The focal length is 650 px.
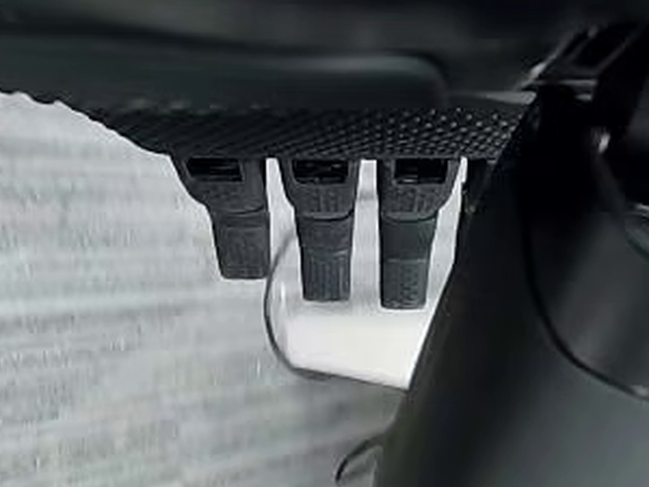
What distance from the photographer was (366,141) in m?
0.09

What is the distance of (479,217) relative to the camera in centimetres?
7.0

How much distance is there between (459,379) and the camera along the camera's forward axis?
6.8 centimetres

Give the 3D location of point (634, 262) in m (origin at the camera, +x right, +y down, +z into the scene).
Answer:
(0.027, 0.002, 0.055)

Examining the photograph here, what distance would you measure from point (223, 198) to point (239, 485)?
604 mm

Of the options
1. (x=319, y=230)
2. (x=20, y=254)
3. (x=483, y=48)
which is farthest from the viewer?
(x=20, y=254)

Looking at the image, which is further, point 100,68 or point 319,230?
point 319,230

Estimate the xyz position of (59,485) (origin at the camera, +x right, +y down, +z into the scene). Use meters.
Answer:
(-0.229, 0.212, 0.586)

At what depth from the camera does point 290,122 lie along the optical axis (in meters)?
0.09

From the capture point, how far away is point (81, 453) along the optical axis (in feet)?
1.95

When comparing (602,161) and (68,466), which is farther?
(68,466)

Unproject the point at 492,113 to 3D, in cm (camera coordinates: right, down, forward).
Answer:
(2.1, -1.6, 8.3)

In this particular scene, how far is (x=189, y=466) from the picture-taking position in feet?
2.13

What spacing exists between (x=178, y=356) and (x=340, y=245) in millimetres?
497

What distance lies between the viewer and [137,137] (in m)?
0.10

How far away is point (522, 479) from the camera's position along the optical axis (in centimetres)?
6.4

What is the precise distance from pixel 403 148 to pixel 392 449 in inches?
1.69

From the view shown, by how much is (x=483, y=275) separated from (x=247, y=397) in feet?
2.12

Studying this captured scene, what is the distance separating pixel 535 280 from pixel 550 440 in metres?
0.02

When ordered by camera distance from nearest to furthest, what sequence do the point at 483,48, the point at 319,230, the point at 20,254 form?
the point at 483,48
the point at 319,230
the point at 20,254

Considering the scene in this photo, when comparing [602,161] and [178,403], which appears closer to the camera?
[602,161]

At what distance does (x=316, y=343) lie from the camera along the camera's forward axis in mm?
665

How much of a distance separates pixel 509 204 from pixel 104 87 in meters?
0.04
